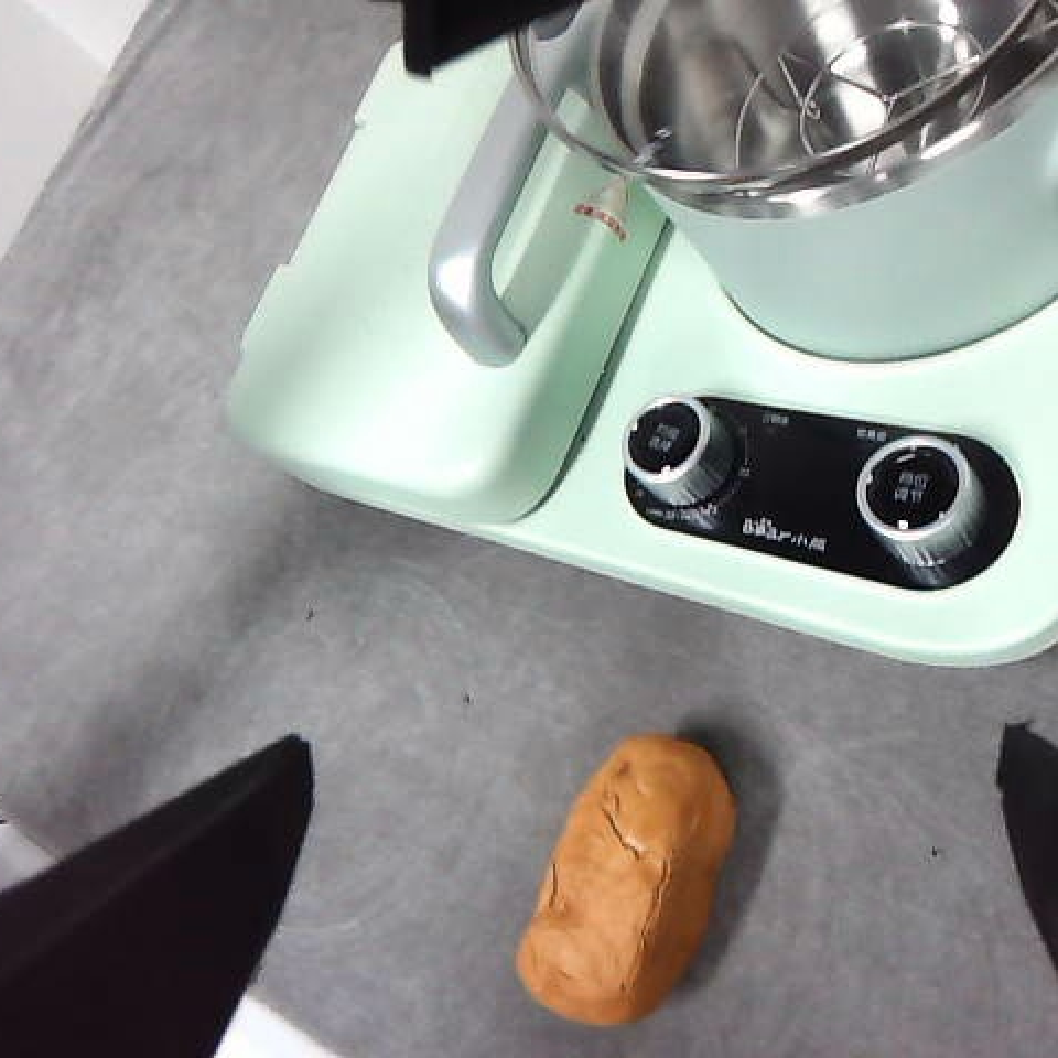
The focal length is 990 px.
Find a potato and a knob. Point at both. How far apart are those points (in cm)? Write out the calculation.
Potato: pixel (616, 931), depth ≈ 30.3 cm
Knob: pixel (677, 452), depth ≈ 32.2 cm
Offset in the image plane ≈ 14.9 cm
Depth offset = 32.2 - 30.3 = 1.9 cm
Distance = √(offset in the image plane² + depth offset²) = √(14.9² + 1.9²) = 15.0 cm
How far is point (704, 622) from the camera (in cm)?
38.1
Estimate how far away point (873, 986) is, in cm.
30.8
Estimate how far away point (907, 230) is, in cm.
26.1
